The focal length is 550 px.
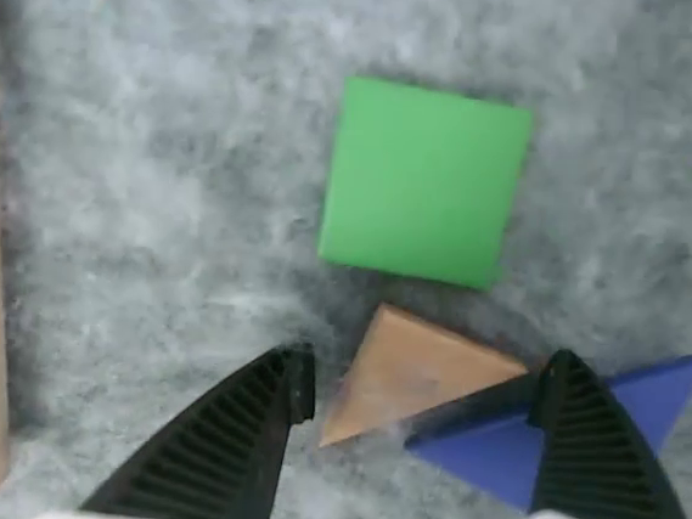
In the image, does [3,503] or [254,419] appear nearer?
[254,419]

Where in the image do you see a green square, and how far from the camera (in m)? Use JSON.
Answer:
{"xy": [426, 181], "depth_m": 0.106}

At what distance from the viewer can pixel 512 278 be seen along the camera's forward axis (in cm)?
12.1

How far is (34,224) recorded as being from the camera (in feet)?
0.376

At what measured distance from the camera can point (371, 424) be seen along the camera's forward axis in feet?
0.397

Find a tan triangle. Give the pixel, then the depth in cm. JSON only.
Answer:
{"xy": [411, 370], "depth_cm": 11.7}

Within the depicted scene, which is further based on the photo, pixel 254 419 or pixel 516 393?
pixel 516 393

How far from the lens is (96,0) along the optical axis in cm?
10.6

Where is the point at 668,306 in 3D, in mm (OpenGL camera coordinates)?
(73, -11, -124)

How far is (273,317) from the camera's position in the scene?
12.1 centimetres

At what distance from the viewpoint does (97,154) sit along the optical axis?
11.2 centimetres

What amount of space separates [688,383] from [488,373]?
4.6 centimetres

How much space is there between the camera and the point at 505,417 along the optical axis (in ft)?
0.404

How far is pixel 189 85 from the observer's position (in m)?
0.110

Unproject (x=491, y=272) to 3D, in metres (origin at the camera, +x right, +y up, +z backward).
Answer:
(0.030, -0.003, -0.110)

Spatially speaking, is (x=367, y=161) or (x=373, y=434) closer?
(x=367, y=161)

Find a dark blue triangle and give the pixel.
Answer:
[539, 435]

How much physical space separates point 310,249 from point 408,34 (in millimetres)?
48

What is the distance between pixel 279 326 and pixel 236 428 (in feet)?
0.101

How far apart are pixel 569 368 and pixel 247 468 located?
0.066m
